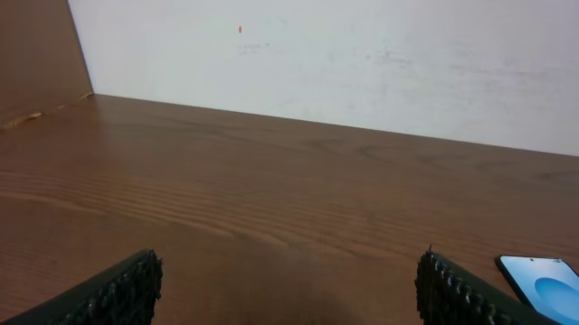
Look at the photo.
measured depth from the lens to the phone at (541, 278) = 297mm
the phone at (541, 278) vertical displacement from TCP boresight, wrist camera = down 165mm
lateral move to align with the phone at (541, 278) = right 255mm
